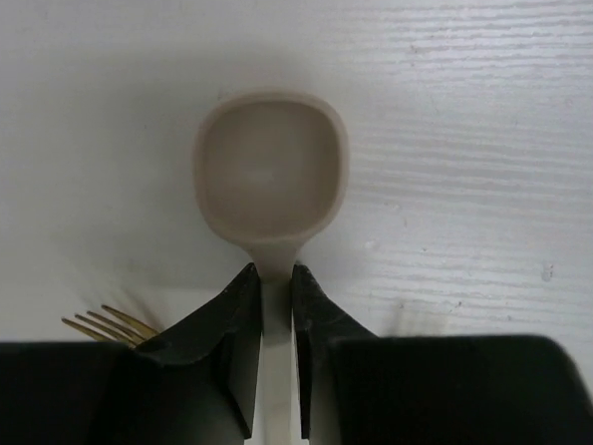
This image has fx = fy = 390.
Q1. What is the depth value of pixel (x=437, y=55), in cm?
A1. 12.4 centimetres.

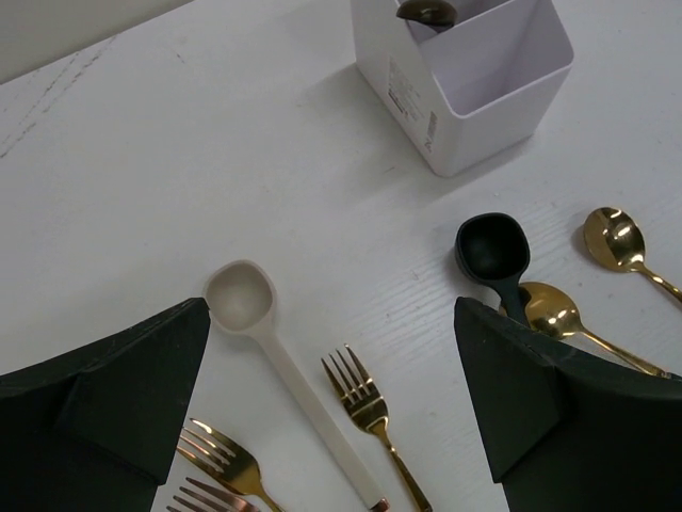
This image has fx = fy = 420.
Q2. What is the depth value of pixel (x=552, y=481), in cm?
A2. 8.2 centimetres.

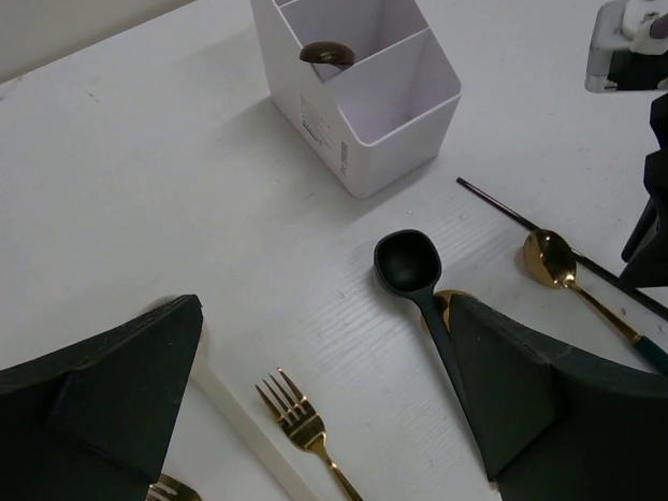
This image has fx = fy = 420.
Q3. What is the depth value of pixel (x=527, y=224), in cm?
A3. 33.1 centimetres.

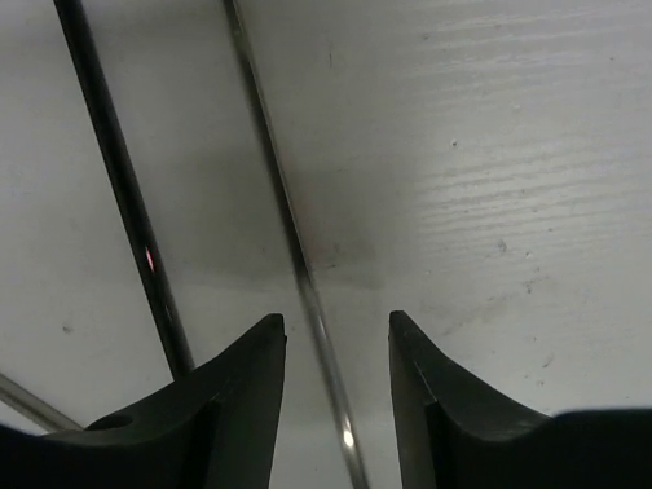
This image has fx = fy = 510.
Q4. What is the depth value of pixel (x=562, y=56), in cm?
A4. 12.4 centimetres.

